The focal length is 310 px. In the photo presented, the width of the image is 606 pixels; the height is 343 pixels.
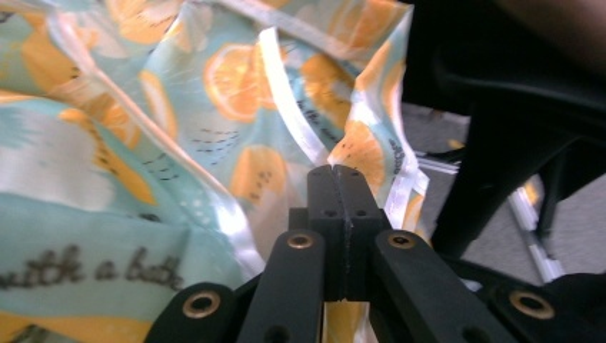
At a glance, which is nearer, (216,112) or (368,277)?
(368,277)

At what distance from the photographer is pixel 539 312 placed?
0.053m

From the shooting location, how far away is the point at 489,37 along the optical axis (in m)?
0.295

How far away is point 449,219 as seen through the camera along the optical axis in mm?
419

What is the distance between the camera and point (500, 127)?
30.8cm

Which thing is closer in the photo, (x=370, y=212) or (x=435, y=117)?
(x=370, y=212)

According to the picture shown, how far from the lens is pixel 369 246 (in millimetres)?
79

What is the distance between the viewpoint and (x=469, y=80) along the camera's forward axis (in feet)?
0.862

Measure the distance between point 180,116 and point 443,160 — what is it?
4.298 feet

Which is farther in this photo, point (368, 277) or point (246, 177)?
point (246, 177)

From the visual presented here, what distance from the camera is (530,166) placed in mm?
332

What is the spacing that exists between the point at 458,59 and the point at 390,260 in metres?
0.279

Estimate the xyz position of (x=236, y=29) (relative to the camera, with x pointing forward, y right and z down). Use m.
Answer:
(0.195, -0.042, -0.090)

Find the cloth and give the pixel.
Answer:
(177, 129)

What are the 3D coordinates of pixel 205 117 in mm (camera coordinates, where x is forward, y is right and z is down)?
(165, -52, -29)

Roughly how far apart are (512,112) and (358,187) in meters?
0.248

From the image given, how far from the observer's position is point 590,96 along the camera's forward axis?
0.259 meters

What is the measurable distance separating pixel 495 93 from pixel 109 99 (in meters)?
0.283
